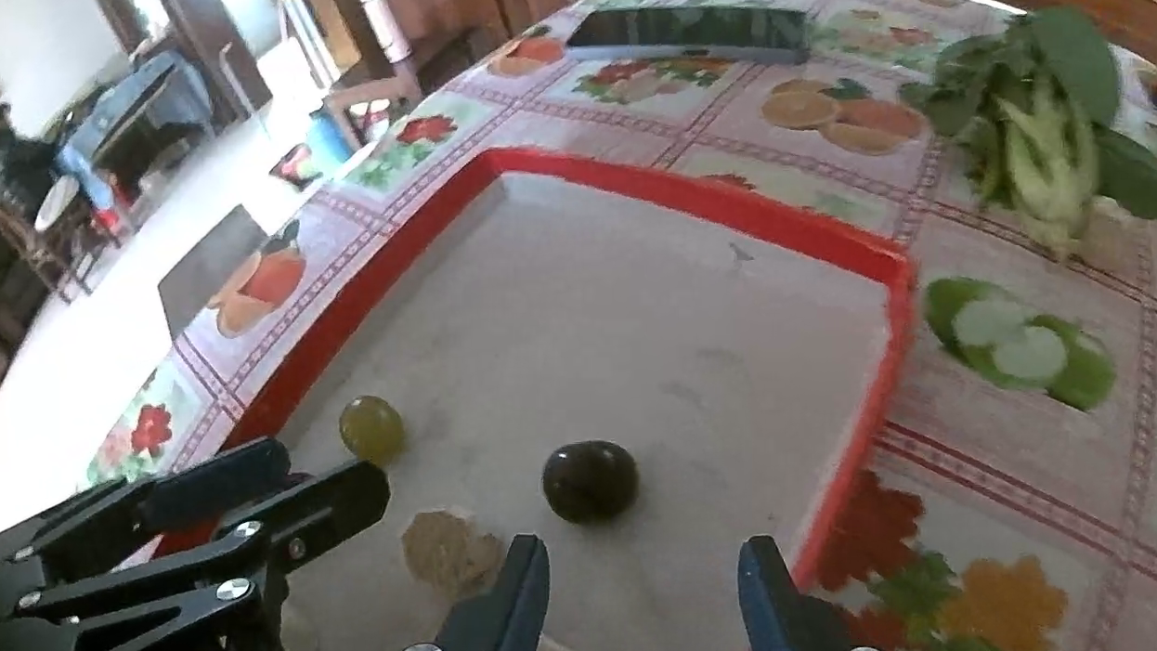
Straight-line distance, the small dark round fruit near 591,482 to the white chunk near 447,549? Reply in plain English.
Straight line: 4.6 cm.
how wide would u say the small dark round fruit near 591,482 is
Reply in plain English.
The small dark round fruit near 591,482: about 2.8 cm.
